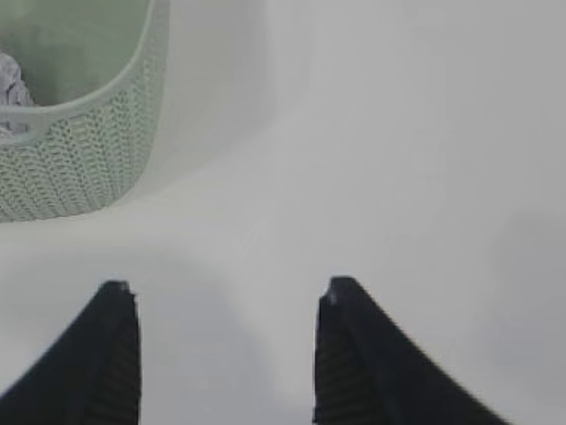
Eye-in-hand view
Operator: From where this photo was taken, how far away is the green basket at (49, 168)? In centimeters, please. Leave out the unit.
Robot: 26.9
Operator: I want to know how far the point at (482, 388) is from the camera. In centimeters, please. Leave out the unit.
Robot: 29.0
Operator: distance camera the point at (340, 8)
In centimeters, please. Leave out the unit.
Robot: 39.5
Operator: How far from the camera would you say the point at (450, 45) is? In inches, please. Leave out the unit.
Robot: 15.0
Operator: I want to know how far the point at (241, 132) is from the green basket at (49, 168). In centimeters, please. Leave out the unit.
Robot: 10.7
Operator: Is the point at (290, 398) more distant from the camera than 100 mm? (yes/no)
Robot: Yes
